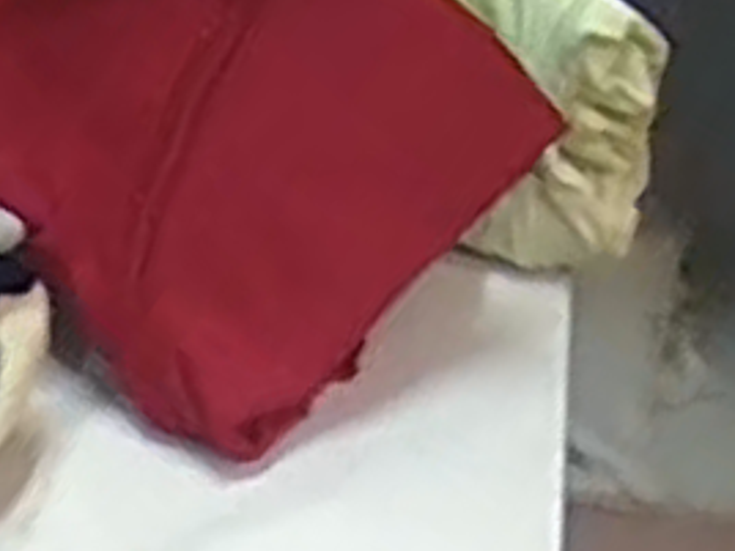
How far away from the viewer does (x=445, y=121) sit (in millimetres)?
635

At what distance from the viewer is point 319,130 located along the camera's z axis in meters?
0.626

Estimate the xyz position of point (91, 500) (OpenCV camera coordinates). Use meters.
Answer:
(-0.090, 0.073, 0.587)

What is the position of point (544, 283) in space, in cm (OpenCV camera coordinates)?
(6.9, 0.3, 73.2)

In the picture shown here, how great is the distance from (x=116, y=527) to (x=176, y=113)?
0.141 m

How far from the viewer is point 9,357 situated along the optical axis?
22.45 inches

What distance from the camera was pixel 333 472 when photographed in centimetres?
60.6

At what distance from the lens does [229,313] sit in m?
0.618

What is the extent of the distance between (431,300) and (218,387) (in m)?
0.142

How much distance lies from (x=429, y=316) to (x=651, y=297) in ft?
3.338

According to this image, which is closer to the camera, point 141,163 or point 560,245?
point 141,163

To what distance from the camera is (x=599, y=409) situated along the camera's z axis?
1.654 metres

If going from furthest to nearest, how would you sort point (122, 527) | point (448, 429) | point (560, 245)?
1. point (560, 245)
2. point (448, 429)
3. point (122, 527)

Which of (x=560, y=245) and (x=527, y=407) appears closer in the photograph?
(x=527, y=407)

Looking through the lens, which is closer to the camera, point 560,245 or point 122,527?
point 122,527

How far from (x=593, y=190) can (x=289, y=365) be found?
0.519ft

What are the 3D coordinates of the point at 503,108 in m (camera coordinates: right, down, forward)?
(0.047, -0.059, 0.641)

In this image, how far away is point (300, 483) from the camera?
599 mm

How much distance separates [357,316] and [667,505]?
1.076 meters

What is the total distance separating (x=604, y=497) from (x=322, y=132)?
108.8cm

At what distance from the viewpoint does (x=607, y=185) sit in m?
0.713

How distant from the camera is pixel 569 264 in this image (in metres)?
0.727

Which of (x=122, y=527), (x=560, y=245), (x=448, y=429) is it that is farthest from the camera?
(x=560, y=245)
